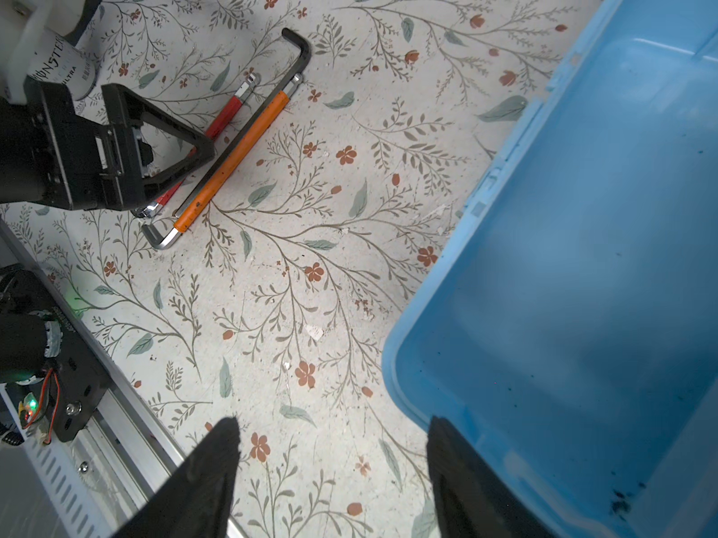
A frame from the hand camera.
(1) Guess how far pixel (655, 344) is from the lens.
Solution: 0.183 metres.
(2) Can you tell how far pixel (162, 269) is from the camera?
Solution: 0.281 metres.
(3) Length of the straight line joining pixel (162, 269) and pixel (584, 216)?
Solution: 0.344 metres.
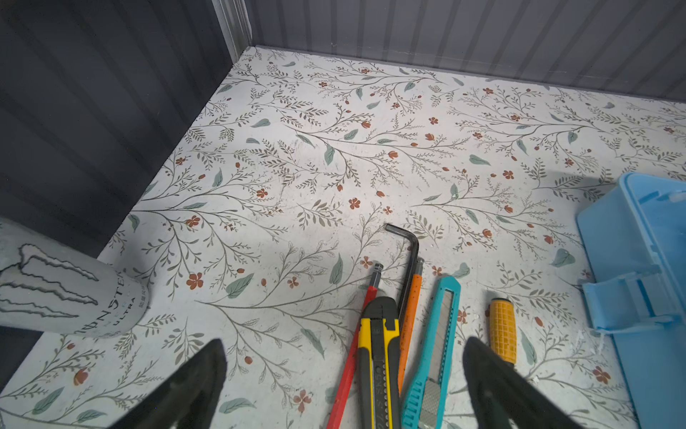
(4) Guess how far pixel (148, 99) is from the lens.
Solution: 0.366 metres.
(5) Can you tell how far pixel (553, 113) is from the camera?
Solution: 0.430 metres.
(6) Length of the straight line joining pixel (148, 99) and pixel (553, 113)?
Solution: 0.676 metres.
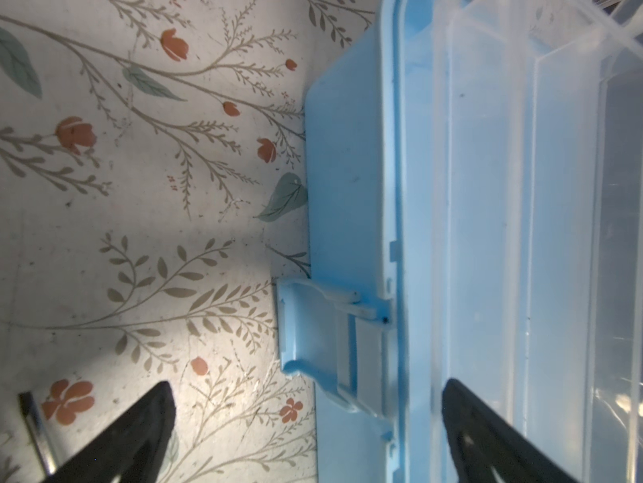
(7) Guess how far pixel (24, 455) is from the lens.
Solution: 0.091 metres.
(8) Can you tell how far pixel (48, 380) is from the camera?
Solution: 0.094 metres.
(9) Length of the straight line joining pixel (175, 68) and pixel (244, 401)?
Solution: 0.152 metres.
